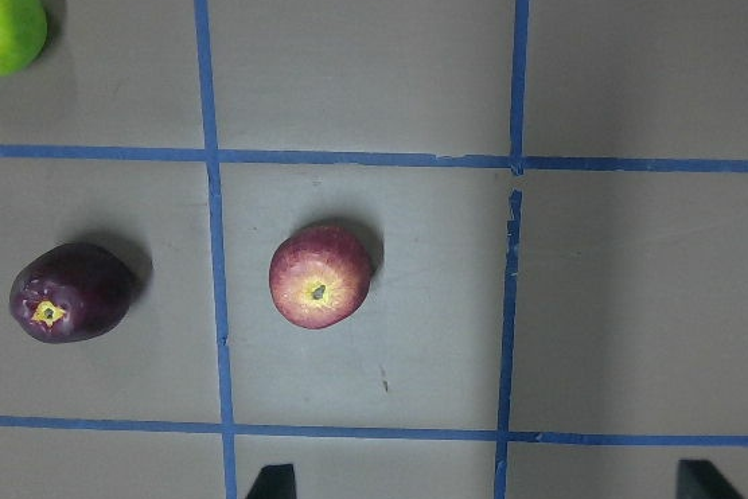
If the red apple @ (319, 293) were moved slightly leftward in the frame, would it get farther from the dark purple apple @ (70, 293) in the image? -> No.
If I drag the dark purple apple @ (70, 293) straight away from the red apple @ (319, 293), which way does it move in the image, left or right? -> Left.
